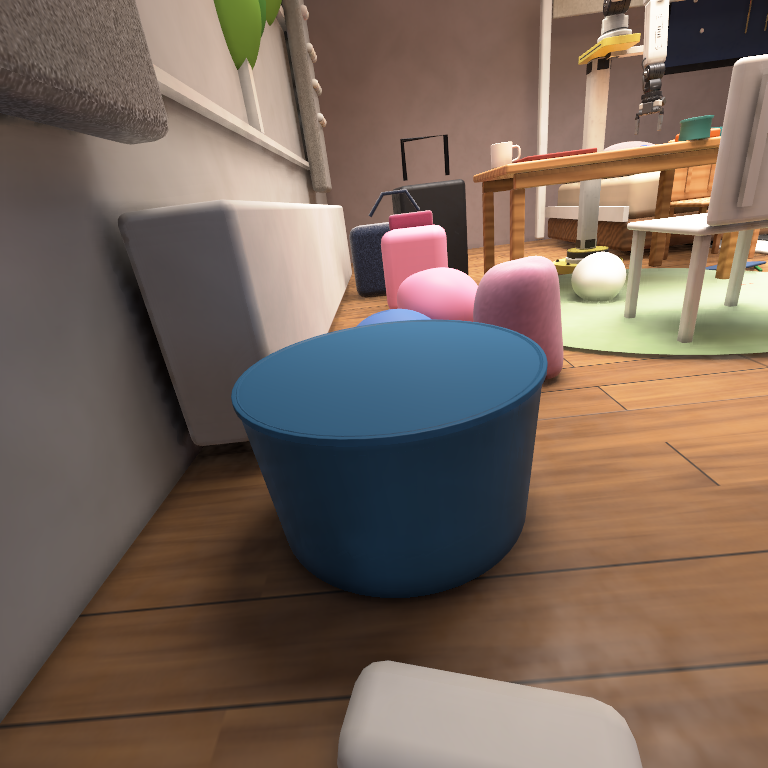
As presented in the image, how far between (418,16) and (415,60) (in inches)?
11.10

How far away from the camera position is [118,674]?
479 millimetres

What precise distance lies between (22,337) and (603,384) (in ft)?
3.628

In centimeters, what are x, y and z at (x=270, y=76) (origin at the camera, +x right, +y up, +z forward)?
(-56.4, 152.9, 206.1)

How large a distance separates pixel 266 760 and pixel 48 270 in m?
0.648

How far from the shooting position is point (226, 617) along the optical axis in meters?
0.532

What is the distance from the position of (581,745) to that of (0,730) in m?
0.575

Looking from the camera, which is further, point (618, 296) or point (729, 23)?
point (729, 23)

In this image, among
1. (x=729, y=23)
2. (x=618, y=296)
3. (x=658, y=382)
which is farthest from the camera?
(x=729, y=23)

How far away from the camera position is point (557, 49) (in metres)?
3.343

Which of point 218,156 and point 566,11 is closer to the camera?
point 218,156

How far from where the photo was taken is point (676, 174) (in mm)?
2194

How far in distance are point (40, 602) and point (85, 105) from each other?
0.603m

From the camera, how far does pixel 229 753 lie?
0.394 meters

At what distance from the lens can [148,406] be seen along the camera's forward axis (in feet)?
2.517

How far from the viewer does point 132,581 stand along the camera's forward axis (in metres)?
0.607

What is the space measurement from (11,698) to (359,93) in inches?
160.37

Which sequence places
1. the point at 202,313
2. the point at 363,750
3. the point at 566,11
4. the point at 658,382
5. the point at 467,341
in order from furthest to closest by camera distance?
1. the point at 566,11
2. the point at 658,382
3. the point at 202,313
4. the point at 467,341
5. the point at 363,750

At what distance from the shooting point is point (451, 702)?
1.145 feet

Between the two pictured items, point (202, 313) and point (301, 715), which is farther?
point (202, 313)

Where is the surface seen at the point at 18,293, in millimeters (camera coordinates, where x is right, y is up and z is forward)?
(-462, 114, 524)

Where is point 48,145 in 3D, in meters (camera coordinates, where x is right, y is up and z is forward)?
(-0.485, 0.345, 0.600)

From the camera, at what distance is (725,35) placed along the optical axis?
3306mm
